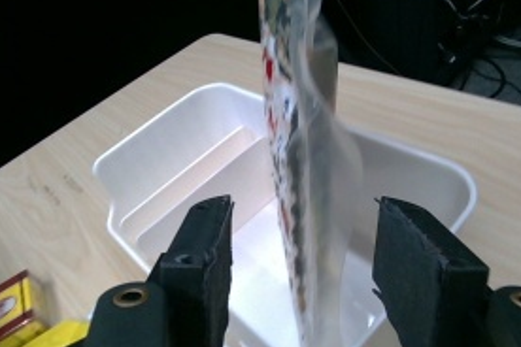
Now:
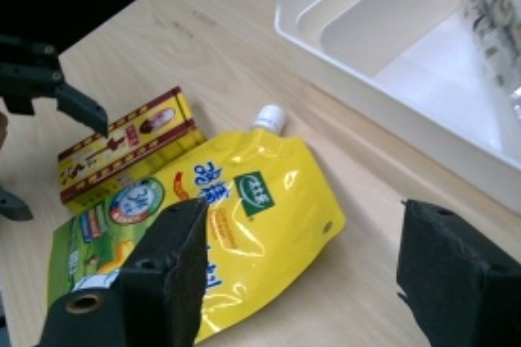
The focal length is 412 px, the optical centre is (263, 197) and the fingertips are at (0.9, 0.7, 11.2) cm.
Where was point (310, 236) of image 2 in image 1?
out of view
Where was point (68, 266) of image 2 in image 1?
out of view
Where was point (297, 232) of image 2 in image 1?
out of view
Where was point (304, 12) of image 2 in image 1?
[126, 217]
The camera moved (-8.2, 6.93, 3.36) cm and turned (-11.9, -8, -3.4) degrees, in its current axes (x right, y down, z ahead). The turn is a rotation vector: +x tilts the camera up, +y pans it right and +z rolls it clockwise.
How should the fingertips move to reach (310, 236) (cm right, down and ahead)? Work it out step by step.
Match in image 1: out of view, so can't triangulate
Depth by eye ≈ 21.7 cm
Right of the camera = (x − centre x) × depth ÷ focal length = (310 − 263) × 21.7 ÷ 412 = 2.5 cm
Down from the camera = (y − centre y) × depth ÷ focal length = (236 − 197) × 21.7 ÷ 412 = 2.1 cm
Offset = (right, down, depth) − fingertips = (2.5, 2.1, 21.7) − (0.9, 0.7, 11.2) = (1.6, 1.4, 10.5) cm
Between the fingers? no
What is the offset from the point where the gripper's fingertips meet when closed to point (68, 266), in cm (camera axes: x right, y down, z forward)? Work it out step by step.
Match in image 1: out of view, so can't triangulate
Depth by eye ≈ 27.7 cm
Right of the camera = (x − centre x) × depth ÷ focal length = (68 − 263) × 27.7 ÷ 412 = -13.1 cm
Down from the camera = (y − centre y) × depth ÷ focal length = (266 − 197) × 27.7 ÷ 412 = 4.6 cm
Offset = (right, down, depth) − fingertips = (-13.1, 4.6, 27.7) − (0.9, 0.7, 11.2) = (-14.0, 3.9, 16.5) cm
Between the fingers? no
